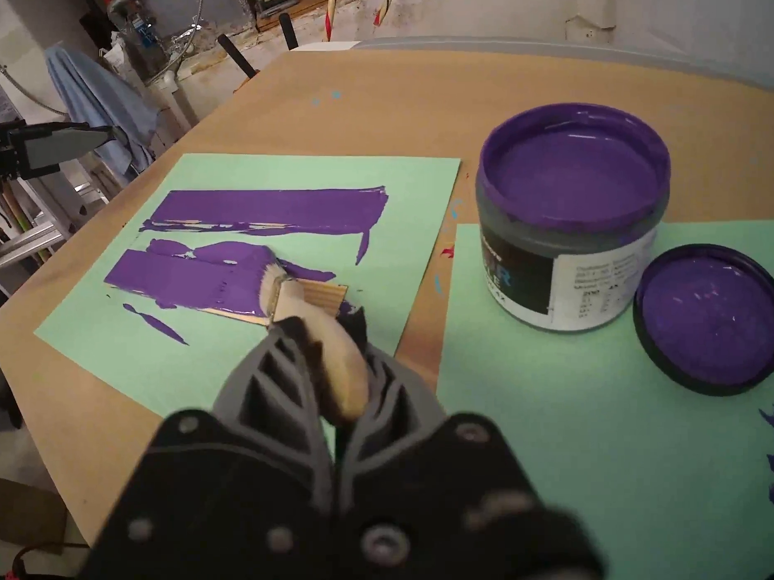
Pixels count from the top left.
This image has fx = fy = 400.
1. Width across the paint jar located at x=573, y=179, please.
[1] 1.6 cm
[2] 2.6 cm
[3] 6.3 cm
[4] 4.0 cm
3
